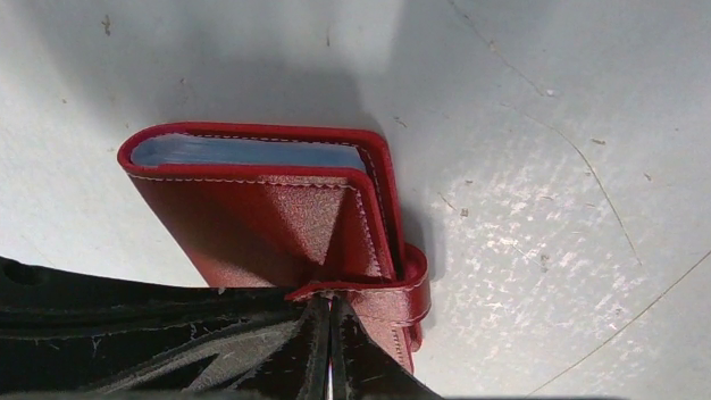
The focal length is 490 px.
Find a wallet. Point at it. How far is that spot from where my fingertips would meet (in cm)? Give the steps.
Where the fingertips would meet: pixel (330, 306), depth ≈ 14.9 cm
Wallet: pixel (273, 199), depth ≈ 12.7 cm
Forward = object depth - fingertip depth = 12.7 - 14.9 = -2.2 cm
Right of the fingertips ≈ -1.5 cm
Down from the fingertips ≈ -3.0 cm
Total distance = √(forward² + right² + down²) = √((-2.2)² + (-1.5)² + (-3.0)²) = 4.0 cm
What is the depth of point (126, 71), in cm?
13.1
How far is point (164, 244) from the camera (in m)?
0.20
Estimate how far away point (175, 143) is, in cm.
13.6
